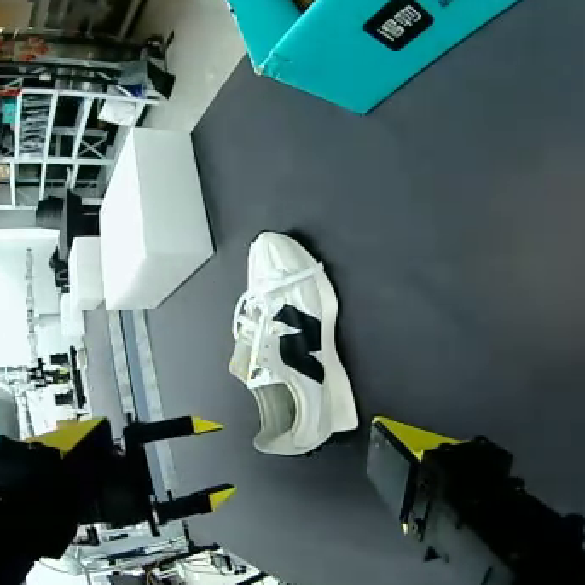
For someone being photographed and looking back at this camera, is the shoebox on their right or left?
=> left
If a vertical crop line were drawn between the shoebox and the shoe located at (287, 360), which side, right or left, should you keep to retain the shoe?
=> left
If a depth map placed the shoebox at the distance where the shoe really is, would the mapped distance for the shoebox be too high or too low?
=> too high
